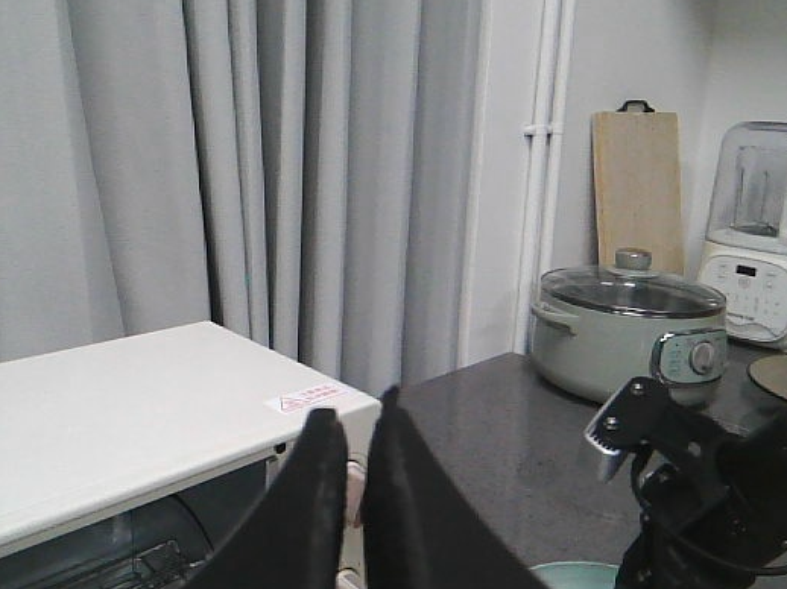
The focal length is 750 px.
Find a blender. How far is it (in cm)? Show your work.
Position in the image: (774, 236)
Endpoints: (771, 122), (771, 346)
Apparent span = 346 - 122 = 224 px
True span ≈ 36.8 cm
Depth = focal length * true span / apparent span = 750 * 36.8 / 224 = 123.2 cm
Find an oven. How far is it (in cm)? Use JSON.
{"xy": [72, 433], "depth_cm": 40.8}
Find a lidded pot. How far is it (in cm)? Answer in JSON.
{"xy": [626, 327], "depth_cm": 90.6}
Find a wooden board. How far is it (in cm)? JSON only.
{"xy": [638, 187], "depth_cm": 128.8}
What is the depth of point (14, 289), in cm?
64.8
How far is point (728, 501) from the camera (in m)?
0.380
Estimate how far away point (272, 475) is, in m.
0.442
